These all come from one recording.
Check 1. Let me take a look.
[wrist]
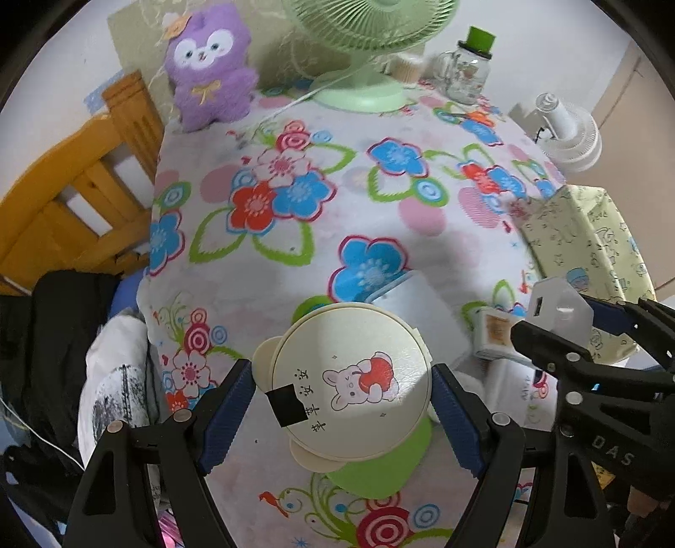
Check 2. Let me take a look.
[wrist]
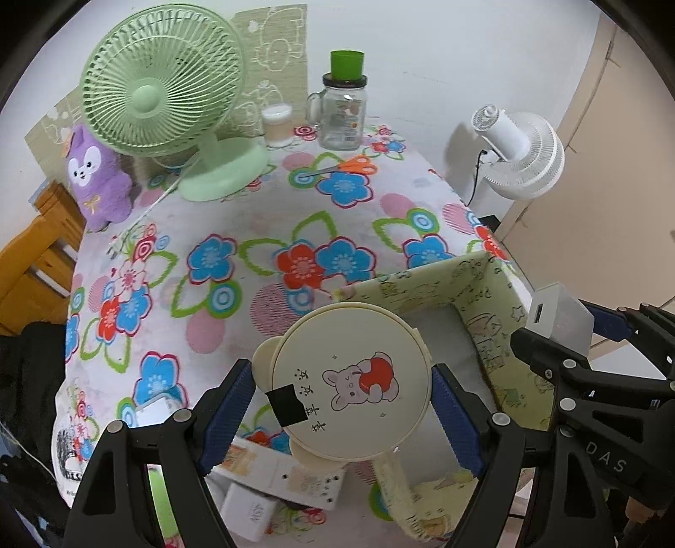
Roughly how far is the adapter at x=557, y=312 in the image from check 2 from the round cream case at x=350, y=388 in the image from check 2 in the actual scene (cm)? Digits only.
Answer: 11.9
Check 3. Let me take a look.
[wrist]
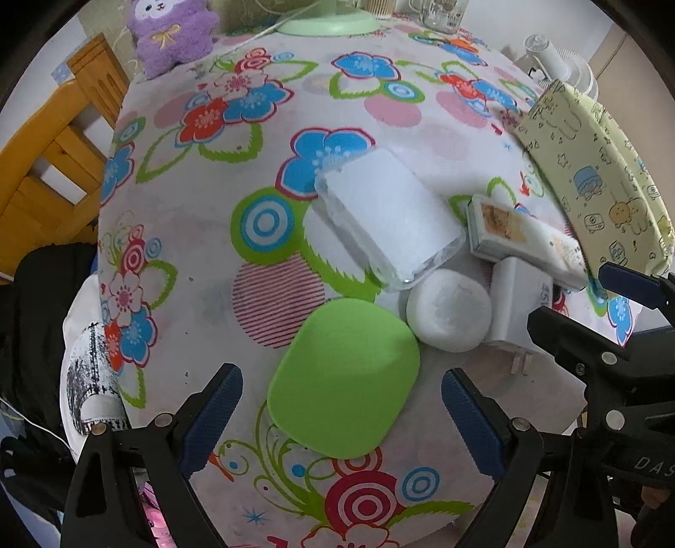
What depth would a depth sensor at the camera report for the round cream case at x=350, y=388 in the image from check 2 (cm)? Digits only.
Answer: 10.8
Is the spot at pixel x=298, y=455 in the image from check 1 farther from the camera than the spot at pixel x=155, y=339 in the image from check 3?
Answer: No.
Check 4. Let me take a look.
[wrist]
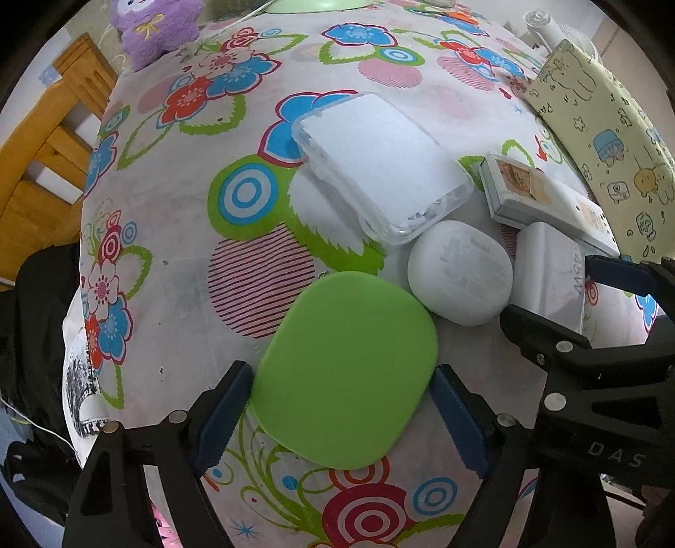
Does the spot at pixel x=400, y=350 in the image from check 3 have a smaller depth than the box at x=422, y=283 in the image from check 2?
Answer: Yes.
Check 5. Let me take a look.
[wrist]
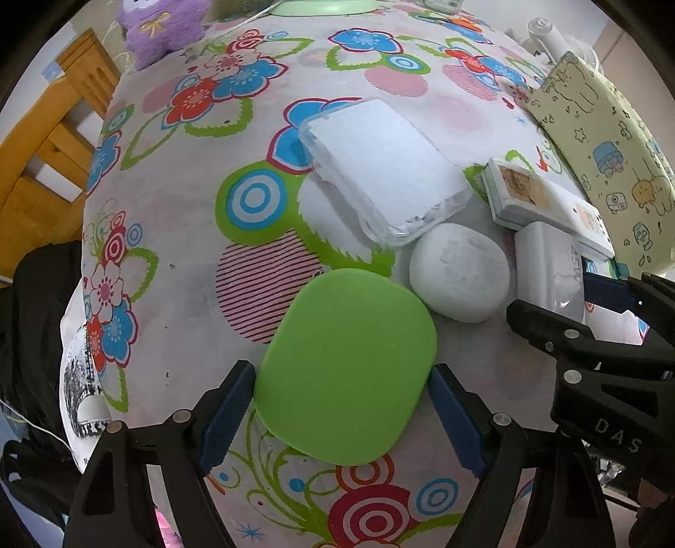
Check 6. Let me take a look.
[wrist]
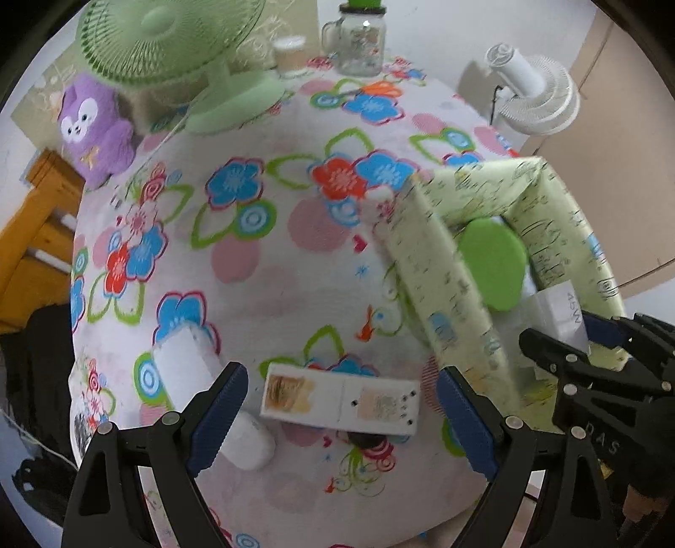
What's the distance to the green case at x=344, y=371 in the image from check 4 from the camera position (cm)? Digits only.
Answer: 10.9
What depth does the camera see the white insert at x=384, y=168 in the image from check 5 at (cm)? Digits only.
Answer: 10.9
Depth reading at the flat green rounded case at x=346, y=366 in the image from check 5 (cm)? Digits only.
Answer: 11.0
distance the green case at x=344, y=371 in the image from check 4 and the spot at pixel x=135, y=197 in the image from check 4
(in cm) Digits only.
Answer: 18.6
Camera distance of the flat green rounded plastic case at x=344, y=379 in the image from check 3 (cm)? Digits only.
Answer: 14.1
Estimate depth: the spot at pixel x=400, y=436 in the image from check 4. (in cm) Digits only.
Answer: 11.2
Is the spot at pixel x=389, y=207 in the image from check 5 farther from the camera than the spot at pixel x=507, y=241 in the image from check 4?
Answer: No.
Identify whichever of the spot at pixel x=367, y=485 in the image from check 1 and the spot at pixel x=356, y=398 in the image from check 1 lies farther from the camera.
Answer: spot at pixel x=367, y=485 in the image from check 1
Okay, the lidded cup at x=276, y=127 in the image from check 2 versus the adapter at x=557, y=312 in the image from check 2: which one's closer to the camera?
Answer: adapter
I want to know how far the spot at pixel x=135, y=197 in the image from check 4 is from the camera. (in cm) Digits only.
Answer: 13.6
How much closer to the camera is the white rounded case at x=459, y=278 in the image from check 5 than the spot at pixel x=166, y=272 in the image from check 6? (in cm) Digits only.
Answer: 12.7
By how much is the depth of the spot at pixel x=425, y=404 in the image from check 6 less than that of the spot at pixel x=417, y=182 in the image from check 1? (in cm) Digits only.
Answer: 8.3
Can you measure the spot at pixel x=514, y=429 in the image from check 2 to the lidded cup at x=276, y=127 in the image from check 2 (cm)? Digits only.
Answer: 50.5
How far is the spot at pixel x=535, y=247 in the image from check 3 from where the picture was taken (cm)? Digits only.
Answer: 14.3
